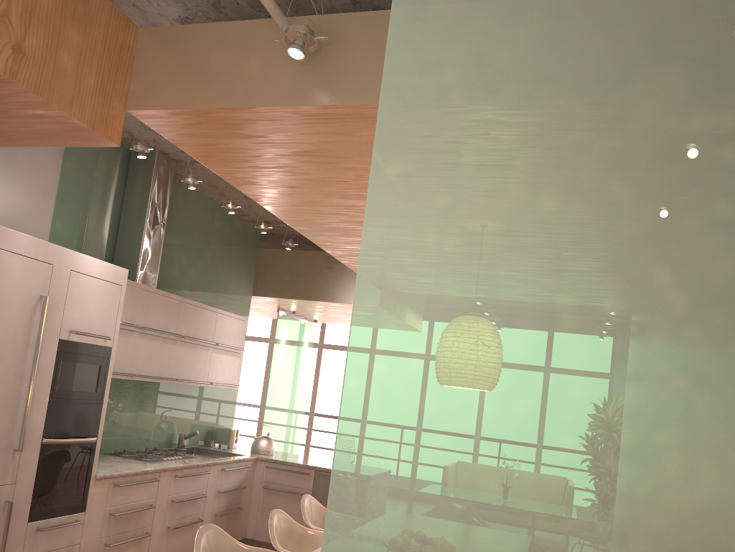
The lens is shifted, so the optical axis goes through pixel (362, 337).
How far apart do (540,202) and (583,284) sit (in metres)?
0.18

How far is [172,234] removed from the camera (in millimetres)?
5867

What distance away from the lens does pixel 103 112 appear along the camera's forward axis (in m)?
2.77

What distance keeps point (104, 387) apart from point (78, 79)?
2155 millimetres

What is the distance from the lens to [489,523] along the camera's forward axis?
3.90 ft

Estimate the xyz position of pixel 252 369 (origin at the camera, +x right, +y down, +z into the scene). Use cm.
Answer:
(-213, 60, 1220)

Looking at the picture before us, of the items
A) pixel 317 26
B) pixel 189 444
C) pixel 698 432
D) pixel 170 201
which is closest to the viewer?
pixel 698 432

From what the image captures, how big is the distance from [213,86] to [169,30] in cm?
39

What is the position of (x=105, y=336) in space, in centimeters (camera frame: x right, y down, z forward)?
(-168, -1, 414)

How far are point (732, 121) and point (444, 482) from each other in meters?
0.85

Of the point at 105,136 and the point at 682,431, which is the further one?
the point at 105,136

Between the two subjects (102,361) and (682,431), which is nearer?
(682,431)

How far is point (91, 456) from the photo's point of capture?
4122 millimetres

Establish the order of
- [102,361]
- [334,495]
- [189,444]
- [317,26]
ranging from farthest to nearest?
1. [189,444]
2. [102,361]
3. [317,26]
4. [334,495]

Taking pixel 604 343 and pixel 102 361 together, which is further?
pixel 102 361

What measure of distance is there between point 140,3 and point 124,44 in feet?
1.33

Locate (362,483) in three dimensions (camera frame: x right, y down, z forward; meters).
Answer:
(0.00, 0.29, 1.27)

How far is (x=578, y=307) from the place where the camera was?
46.8 inches

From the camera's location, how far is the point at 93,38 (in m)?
2.68

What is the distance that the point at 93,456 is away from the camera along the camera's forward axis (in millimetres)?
4138

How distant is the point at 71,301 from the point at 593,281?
136 inches

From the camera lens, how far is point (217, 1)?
300 centimetres

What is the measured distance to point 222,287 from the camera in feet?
22.2
